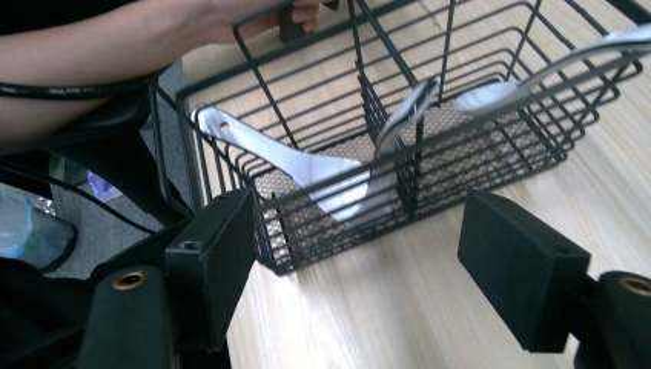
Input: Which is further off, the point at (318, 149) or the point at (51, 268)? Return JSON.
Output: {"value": "point at (51, 268)"}
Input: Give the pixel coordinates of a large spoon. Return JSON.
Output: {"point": [307, 163]}
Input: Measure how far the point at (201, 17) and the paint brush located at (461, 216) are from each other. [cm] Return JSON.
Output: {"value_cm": null}
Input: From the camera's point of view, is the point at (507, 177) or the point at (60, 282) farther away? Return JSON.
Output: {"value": "point at (60, 282)"}
